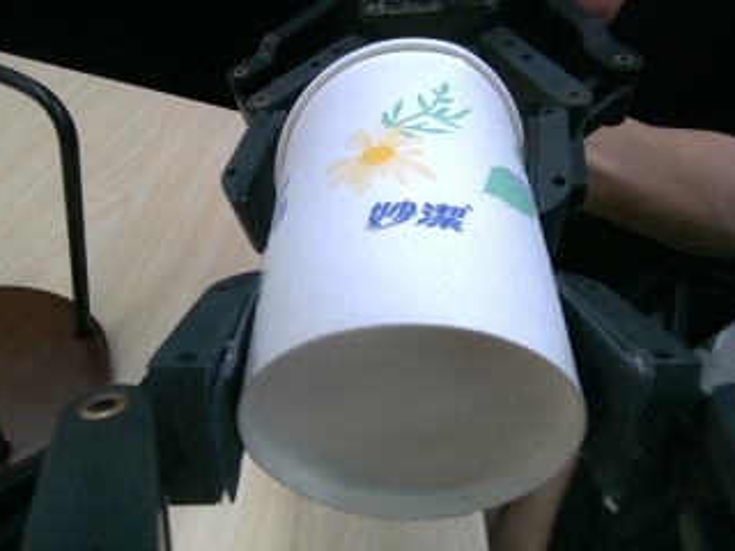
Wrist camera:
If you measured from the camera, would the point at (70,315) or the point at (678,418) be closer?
point at (678,418)

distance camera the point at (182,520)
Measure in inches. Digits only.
7.6

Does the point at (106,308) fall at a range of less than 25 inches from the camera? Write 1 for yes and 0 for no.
1

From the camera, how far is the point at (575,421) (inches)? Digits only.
2.7

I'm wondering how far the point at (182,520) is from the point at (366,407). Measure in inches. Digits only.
6.5

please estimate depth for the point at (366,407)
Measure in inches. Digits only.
2.7

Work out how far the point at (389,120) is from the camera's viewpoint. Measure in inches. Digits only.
3.4

